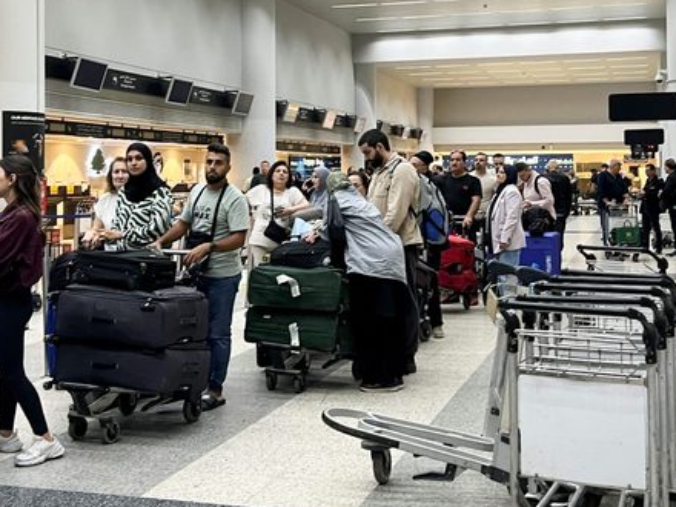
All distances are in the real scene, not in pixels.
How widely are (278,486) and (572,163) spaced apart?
38.9 meters

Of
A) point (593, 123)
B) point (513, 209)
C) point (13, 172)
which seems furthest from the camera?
point (593, 123)

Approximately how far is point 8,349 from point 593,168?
39.9 m

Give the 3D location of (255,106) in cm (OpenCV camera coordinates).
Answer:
(-181, -322, 2142)

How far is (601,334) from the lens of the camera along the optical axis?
3701mm

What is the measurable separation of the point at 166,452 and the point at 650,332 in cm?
274

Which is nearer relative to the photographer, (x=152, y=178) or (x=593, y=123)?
(x=152, y=178)

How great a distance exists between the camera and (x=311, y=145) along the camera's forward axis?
2747 centimetres

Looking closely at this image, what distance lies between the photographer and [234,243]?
6.03 metres

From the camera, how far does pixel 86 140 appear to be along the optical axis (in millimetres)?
16485

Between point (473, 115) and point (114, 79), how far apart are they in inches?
1004

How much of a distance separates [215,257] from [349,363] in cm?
212

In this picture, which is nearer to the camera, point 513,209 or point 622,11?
point 513,209

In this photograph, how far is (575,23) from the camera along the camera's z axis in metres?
28.0

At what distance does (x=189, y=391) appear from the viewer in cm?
553

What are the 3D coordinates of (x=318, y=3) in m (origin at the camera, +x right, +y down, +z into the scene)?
(-0.49, -6.28, 24.71)

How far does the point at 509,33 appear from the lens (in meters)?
28.1

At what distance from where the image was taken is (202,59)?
19.5 m

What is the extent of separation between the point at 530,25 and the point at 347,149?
650 centimetres

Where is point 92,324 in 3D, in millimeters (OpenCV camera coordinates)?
(-1314, 384, 5172)

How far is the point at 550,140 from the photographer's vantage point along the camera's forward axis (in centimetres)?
3837

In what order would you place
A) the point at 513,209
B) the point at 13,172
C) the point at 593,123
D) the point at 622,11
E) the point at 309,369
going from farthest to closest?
1. the point at 593,123
2. the point at 622,11
3. the point at 513,209
4. the point at 309,369
5. the point at 13,172

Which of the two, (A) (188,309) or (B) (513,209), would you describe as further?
(B) (513,209)
